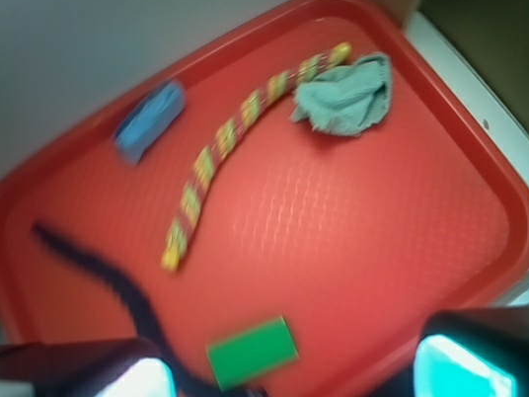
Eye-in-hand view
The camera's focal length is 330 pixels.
need width of the teal cloth
(Unit: centimeters) Just the number.
8.3
dist the blue sponge at (154, 114) to the red tray at (347, 237)? (Unit: centimeters) Just the number.
18.7
Before I go further, how long is the blue sponge? (Unit: centimeters) Just the number.
7.4
Do you know how wide the green block is? (Unit: centimeters) Just the number.
3.2
Please report the distance between the lens and the teal cloth. (Unit: centimeters) Just the number.
25.1
Teleop here, how wide is the blue sponge so I can set the jaws? (Unit: centimeters) Just the number.
2.9
I'm curious how long the green block is. (Unit: centimeters) Just the number.
6.1
